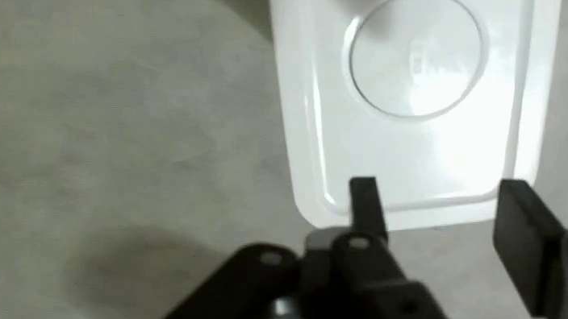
Of pixel <242, 96> and the round button located at <416, 55>, the one with the larger depth is pixel <242, 96>.
Measured from the camera, the farther of pixel <150, 107> and pixel <130, 274> is pixel <130, 274>.
The image puts pixel <208, 159> at a depth of 436 millimetres.
Of pixel <412, 158> and pixel <199, 97>, the camera is farther from pixel <199, 97>.
A straight line from the round button located at <416, 55> to pixel <150, 107> would be 239 millimetres long.
The camera depth at pixel <6, 206> is 459 millimetres.
